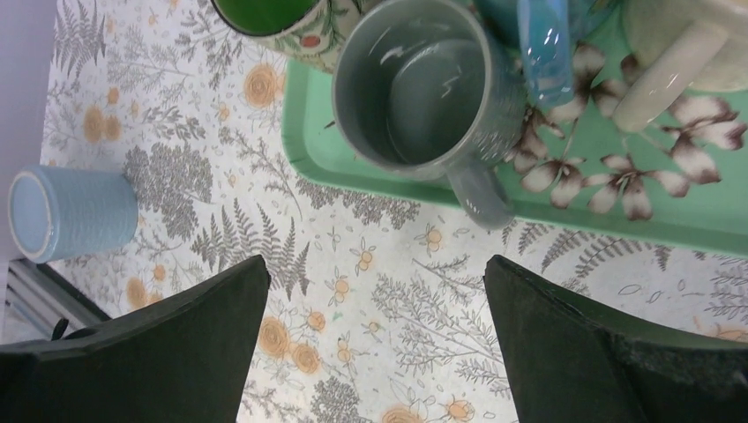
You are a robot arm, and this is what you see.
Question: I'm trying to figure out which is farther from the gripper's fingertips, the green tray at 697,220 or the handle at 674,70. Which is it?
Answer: the green tray

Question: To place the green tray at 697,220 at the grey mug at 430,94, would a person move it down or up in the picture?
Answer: up

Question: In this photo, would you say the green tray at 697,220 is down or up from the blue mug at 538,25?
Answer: down

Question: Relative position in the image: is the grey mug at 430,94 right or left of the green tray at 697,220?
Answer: left

